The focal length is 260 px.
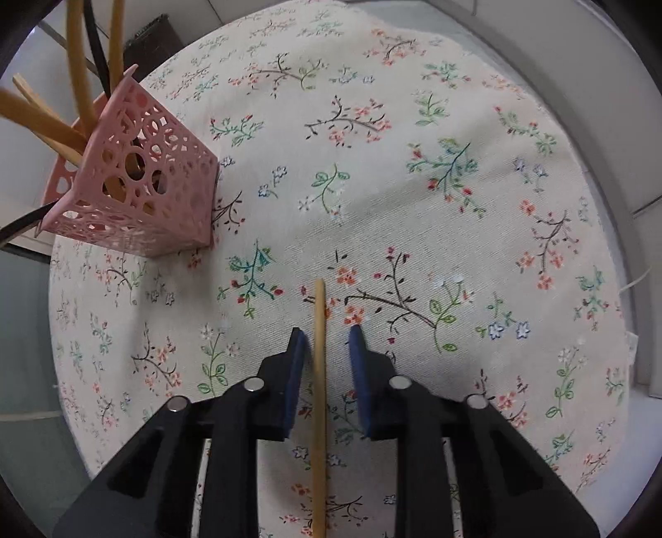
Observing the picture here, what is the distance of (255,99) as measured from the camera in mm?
166

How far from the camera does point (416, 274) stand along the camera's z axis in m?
0.123

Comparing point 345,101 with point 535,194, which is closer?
point 535,194

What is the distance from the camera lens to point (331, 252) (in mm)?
133

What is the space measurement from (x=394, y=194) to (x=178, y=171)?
0.406 ft

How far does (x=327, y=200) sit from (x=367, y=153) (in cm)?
3.9

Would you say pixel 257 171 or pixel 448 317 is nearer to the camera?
pixel 448 317

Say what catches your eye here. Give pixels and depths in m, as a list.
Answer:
- floral cloth (414, 186): 0.129 m

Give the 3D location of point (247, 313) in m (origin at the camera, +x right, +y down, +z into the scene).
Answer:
(-0.045, 0.022, 0.137)

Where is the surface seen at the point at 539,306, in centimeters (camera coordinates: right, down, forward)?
(12.0, 1.8, 10.6)

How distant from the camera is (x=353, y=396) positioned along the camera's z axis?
0.118 meters

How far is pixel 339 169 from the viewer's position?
14.1 centimetres

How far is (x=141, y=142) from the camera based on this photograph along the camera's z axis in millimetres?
88

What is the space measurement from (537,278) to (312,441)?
15.6 centimetres

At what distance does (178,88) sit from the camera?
193 mm

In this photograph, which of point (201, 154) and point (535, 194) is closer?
point (535, 194)

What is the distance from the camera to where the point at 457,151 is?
0.411ft

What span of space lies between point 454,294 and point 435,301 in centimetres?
1.1
